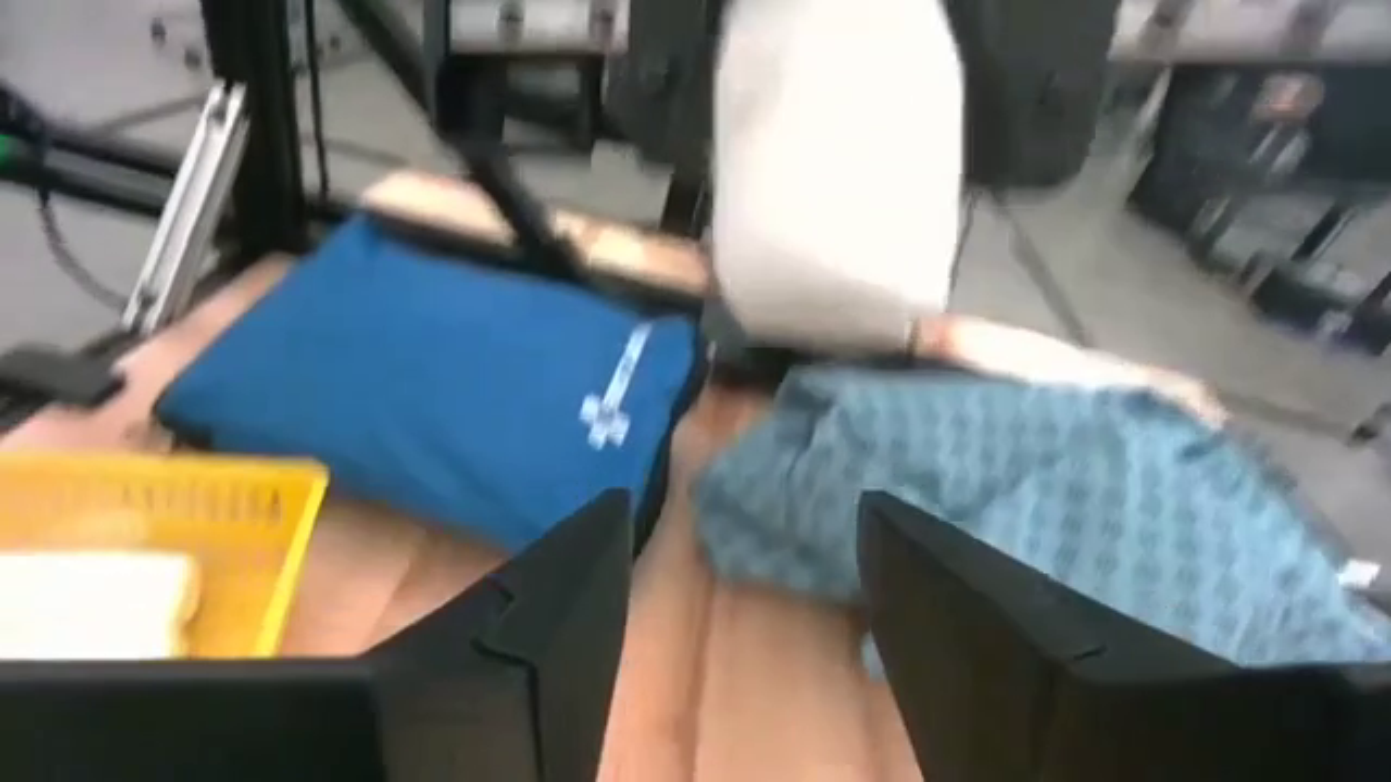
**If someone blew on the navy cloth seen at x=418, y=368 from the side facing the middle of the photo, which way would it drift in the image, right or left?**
Left.

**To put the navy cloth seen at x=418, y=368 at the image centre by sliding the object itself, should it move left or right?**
Right.

